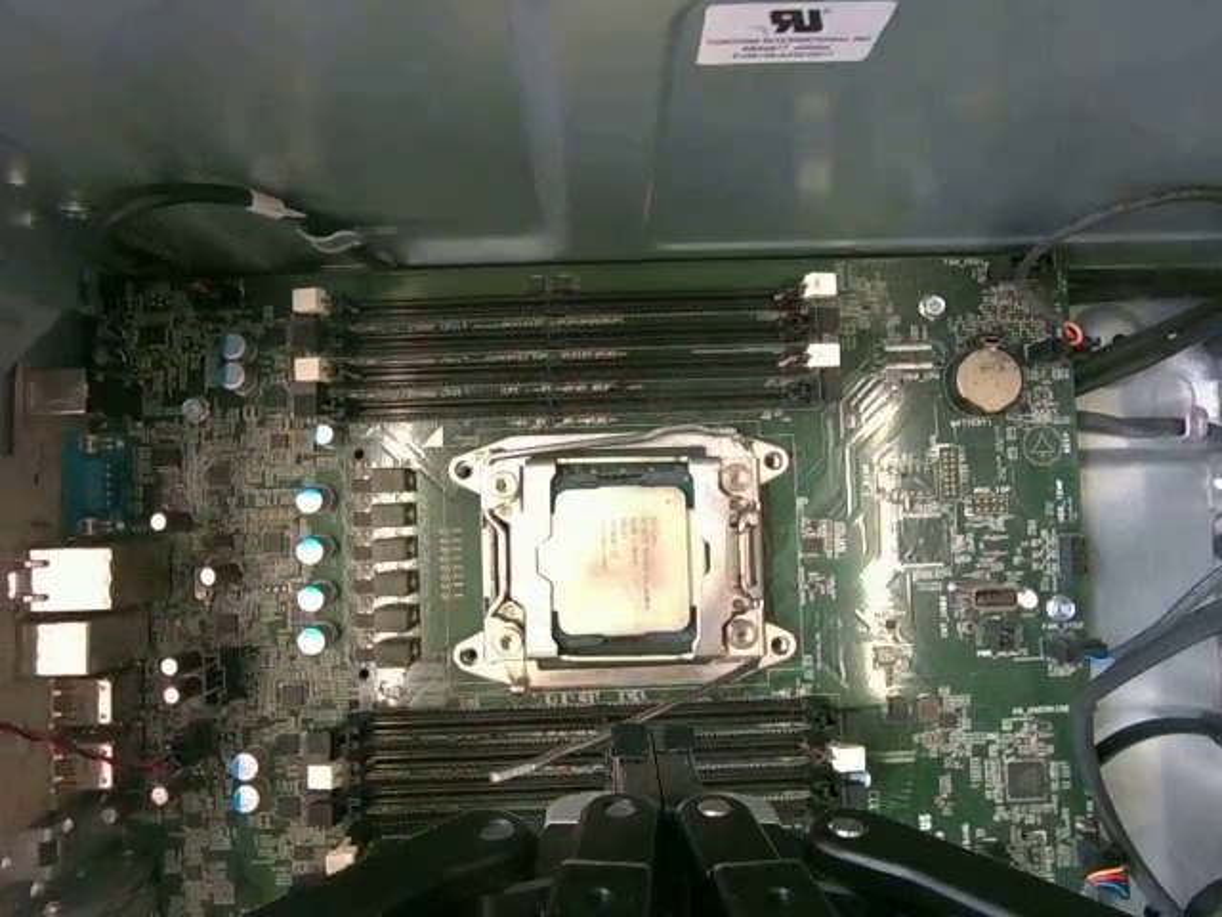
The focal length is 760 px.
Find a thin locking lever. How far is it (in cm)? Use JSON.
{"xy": [522, 768], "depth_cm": 22.5}
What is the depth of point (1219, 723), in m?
0.238
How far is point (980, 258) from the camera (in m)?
0.236
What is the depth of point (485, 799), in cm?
22.1
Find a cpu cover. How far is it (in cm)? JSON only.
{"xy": [736, 554], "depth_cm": 22.5}
